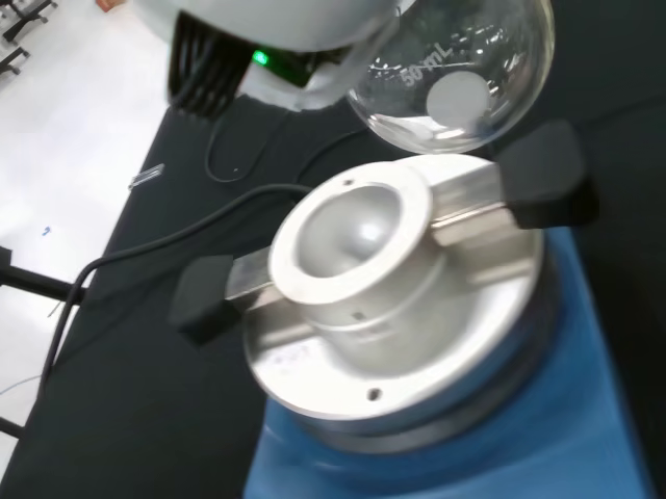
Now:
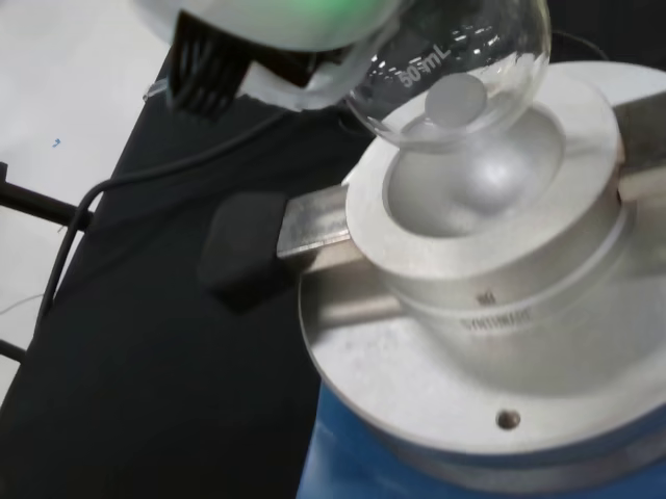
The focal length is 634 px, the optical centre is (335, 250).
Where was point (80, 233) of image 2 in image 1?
[75, 307]
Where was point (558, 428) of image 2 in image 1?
[404, 395]
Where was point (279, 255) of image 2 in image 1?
[227, 298]
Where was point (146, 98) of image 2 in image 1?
[131, 187]
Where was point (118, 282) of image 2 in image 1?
[110, 345]
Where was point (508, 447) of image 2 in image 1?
[375, 412]
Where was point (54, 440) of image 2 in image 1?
[59, 481]
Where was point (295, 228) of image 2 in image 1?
[238, 278]
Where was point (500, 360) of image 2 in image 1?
[373, 357]
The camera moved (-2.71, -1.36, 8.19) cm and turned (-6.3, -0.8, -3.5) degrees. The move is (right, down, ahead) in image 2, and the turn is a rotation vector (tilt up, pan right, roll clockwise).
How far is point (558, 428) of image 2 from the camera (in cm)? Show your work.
In image 1: (404, 395)
Lens distortion: small
Corrected for the turn = (404, 395) rotated by (6.3, 0.8, 3.5) degrees = (405, 327)
Parallax in x = 405 - 558 = -153 px
Pixels from centre = 405 - 335 = 70 px
Depth = (focal length * move right - pixels from centre * move ahead) / parallax = (634 * (-2.71) - 70 * 8.19) / (-153) = (-1718.14 - 573.3) / (-153) = -2291.44 / (-153) = 15.0 cm
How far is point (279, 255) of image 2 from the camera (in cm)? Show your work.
In image 1: (227, 298)
Lens distortion: small
Corrected for the turn = (227, 298) rotated by (6.3, 0.8, 3.5) degrees = (236, 222)
Parallax in x = 236 - 279 = -43 px
Pixels from centre = 236 - 335 = -99 px
Depth = (focal length * move right - pixels from centre * move ahead) / parallax = (634 * (-2.71) - (-99) * 8.19) / (-43) = (-1718.14 - (-810.81)) / (-43) = -907.33 / (-43) = 21.1 cm
